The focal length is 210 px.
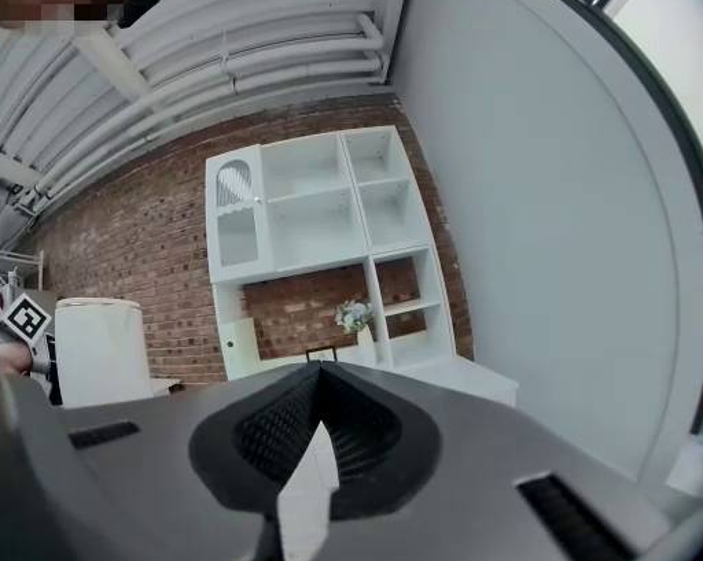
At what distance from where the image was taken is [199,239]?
1119mm

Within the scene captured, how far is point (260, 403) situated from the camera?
2.53 inches

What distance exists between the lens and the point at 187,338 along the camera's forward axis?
106.6 centimetres

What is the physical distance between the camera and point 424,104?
108.4cm

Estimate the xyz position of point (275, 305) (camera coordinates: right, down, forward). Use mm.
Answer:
(-433, 147, 1137)

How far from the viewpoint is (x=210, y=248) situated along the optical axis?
79.9 cm

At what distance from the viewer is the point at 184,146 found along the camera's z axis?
1.157 m

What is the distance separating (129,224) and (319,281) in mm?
1636

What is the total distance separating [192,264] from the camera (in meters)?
1.104

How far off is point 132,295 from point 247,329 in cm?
109.4

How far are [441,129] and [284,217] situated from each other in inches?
42.39

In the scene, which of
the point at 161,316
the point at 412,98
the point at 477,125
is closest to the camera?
the point at 477,125

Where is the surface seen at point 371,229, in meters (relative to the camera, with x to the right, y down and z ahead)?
(0.115, -0.282, 1.143)

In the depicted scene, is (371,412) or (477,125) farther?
(477,125)

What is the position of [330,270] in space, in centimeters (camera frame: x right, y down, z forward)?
(-12.0, -5.5, 118.0)

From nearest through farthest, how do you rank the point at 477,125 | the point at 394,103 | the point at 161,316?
the point at 477,125 < the point at 161,316 < the point at 394,103

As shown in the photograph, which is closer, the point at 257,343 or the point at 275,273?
the point at 275,273

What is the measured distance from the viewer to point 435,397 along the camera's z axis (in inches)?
2.96

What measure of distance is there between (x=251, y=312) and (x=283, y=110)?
1514 millimetres

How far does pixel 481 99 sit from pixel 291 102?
1.344 meters

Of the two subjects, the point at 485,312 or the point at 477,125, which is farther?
the point at 485,312

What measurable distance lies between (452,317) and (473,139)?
98.5 cm

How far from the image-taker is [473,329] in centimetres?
121.4
